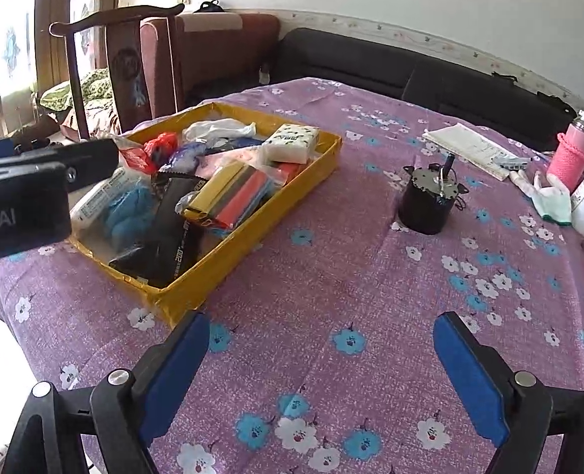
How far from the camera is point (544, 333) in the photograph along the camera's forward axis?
0.214 meters

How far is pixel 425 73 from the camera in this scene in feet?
4.337

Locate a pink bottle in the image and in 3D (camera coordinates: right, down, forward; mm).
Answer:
(572, 154), at (565, -165, 413)

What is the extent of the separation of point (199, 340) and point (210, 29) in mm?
1655

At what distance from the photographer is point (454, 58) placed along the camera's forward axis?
1355 mm

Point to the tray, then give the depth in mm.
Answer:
[245,248], 254 mm

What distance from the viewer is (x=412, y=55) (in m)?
1.357

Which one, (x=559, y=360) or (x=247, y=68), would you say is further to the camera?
(x=247, y=68)

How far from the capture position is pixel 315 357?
0.658 ft

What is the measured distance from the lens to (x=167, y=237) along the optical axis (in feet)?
0.737

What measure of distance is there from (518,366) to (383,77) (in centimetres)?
159.6

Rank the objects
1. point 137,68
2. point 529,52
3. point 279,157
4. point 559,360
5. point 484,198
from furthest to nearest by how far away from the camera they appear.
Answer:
point 529,52 > point 137,68 > point 484,198 > point 279,157 > point 559,360

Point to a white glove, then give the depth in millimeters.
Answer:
(551, 199), 365 millimeters

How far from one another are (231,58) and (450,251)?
1.651m

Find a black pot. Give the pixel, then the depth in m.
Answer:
[426, 203], 0.297 m

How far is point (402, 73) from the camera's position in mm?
1380

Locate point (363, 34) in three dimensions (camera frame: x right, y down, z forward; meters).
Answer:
(0.407, -1.231, 1.536)

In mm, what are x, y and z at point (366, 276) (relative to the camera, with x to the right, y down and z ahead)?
(65, 35, 262)

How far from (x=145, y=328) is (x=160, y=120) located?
0.404 meters

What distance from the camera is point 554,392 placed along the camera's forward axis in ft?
0.178

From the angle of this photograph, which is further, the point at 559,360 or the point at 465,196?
the point at 465,196
